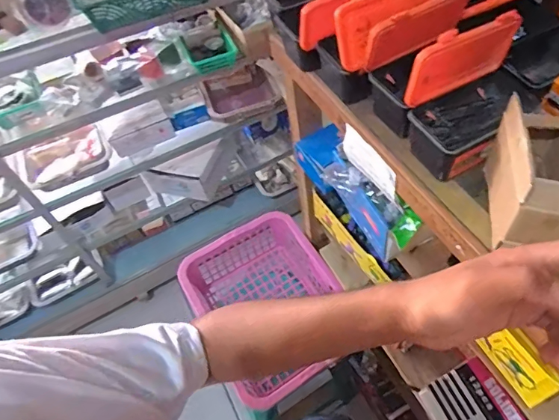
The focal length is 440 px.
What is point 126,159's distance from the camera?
54.18 inches

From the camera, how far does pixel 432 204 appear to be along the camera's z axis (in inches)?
19.42

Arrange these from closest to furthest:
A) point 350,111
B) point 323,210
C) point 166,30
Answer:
point 350,111 → point 323,210 → point 166,30

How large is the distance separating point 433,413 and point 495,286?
62.3 centimetres

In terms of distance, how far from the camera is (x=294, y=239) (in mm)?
1276

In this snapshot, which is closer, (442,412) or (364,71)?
(364,71)

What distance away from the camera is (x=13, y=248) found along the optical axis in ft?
4.926

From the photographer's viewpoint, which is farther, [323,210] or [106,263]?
[106,263]

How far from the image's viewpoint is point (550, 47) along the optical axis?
1.854 ft

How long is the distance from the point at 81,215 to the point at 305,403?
2.996 ft

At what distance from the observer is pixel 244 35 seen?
3.994 feet

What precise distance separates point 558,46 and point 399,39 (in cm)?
26.1

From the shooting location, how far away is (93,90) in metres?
1.189

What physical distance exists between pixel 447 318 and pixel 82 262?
5.185 ft

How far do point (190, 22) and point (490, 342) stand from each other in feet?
3.658

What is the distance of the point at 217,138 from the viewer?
1.464 meters

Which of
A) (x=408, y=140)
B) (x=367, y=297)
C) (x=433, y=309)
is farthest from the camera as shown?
(x=408, y=140)

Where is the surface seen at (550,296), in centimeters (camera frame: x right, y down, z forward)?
(15.6, 5.0, 23.9)

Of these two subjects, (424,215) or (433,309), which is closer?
(433,309)

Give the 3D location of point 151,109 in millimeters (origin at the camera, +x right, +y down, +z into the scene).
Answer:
(-372, -300, 1354)

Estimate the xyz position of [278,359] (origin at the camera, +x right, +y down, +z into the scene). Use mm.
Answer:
(1, 135, 417)

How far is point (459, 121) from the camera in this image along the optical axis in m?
0.485

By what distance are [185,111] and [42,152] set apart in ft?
1.334
